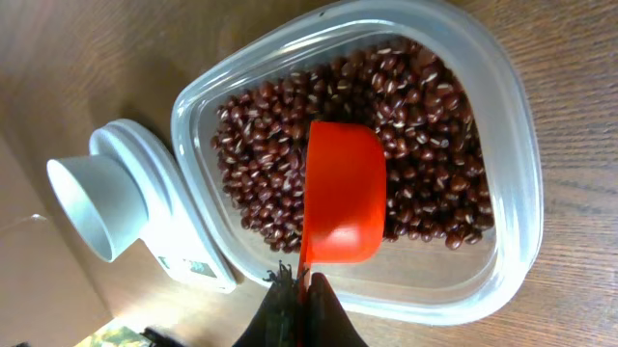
Prompt: Given pixel (132,146) and pixel (460,233), return the one farther from the camera.
Response: pixel (132,146)

Prompt: Pixel (152,79): less than 7 inches from camera? Answer yes or no.
Response: no

Prompt: Work out how far pixel (178,296) is from the camera's viewpoint. [inches] Leave out the unit.
Response: 20.4

